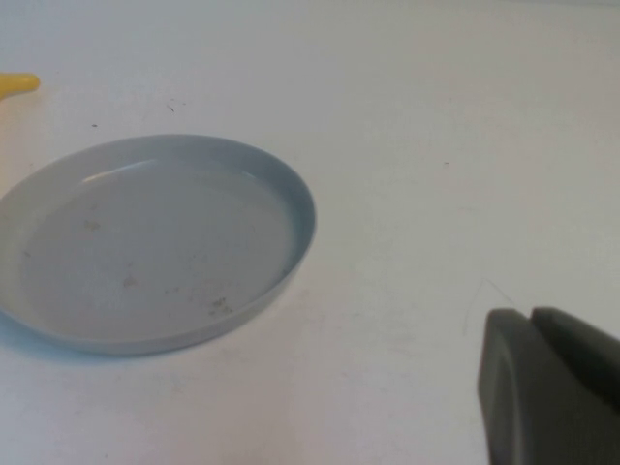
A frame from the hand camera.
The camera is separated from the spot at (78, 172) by 38.2 cm.
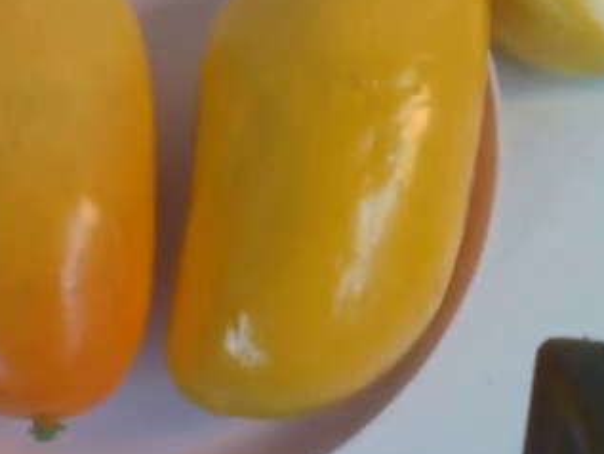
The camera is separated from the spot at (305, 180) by 23.8 cm.
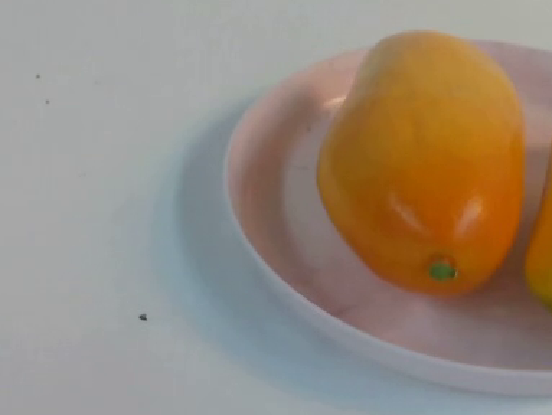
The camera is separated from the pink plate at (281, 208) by 32.6 cm.
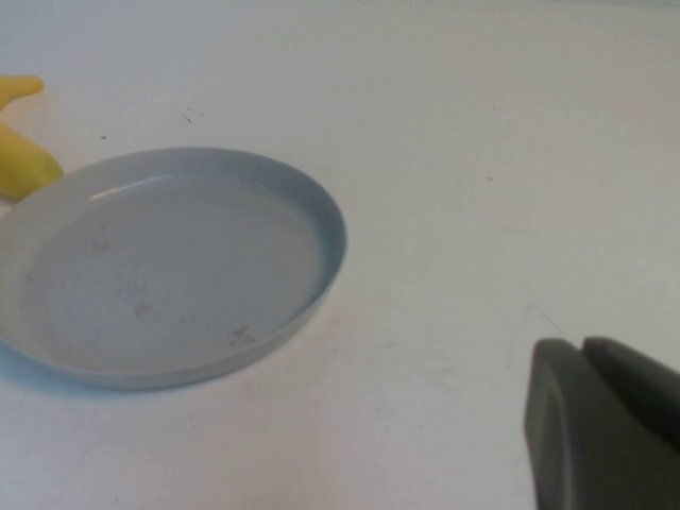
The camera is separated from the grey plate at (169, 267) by 34.9 cm.
